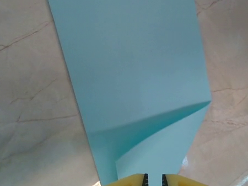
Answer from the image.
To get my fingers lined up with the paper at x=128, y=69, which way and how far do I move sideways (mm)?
left: 17 mm

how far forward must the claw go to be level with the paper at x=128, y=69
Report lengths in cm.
7.0 cm

